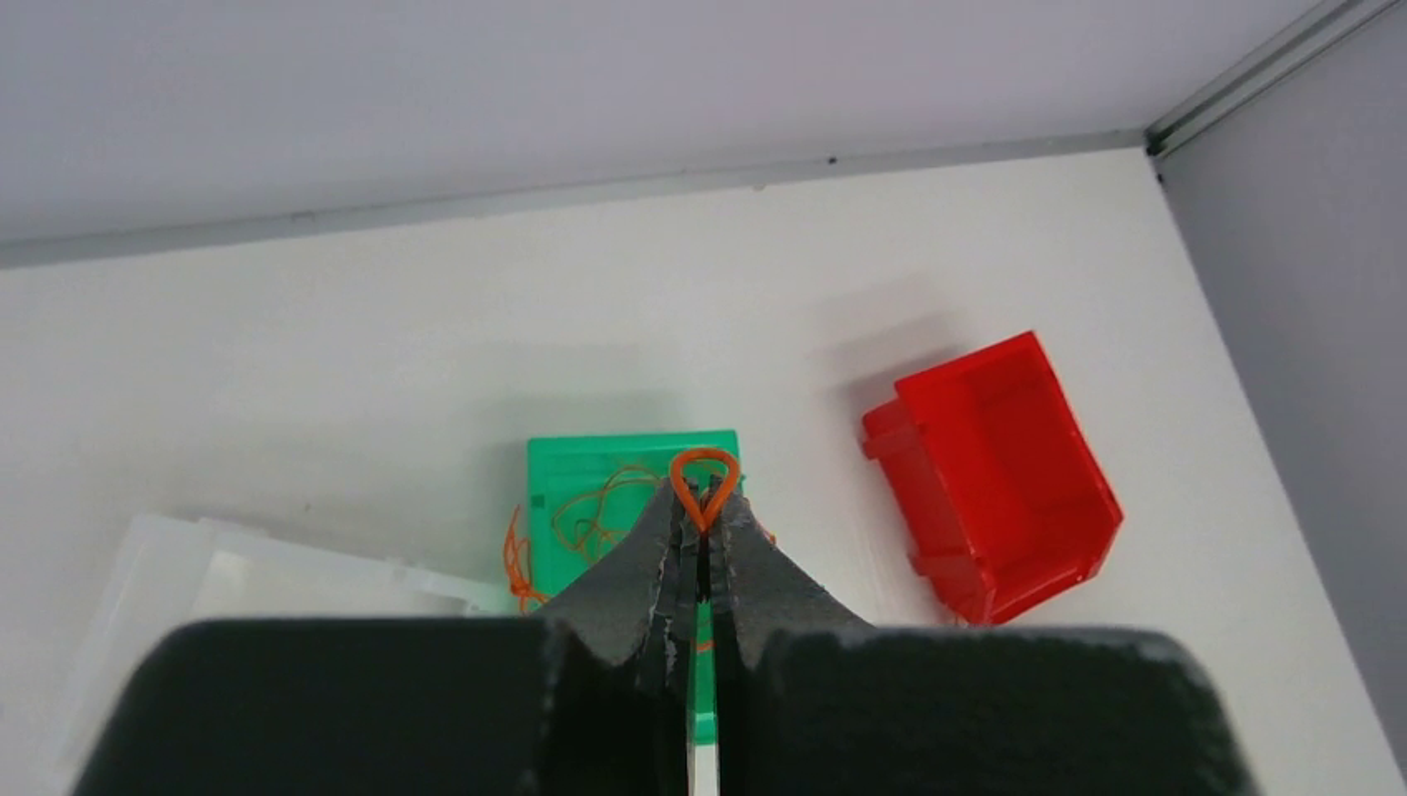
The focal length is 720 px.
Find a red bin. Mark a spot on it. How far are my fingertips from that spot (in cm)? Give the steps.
Where the fingertips would meet: at (706, 494), depth ≈ 14.9 cm
Red bin: at (974, 440), depth ≈ 54.8 cm
Ahead = object depth - fingertip depth = 54.8 - 14.9 = 39.9 cm
Right of the fingertips ≈ 20.0 cm
Down from the fingertips ≈ 0.8 cm
Distance = √(ahead² + right² + down²) = √(39.9² + 20.0² + 0.8²) = 44.6 cm
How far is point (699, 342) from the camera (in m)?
0.516
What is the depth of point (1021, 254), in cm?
61.0
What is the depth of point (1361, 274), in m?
0.568
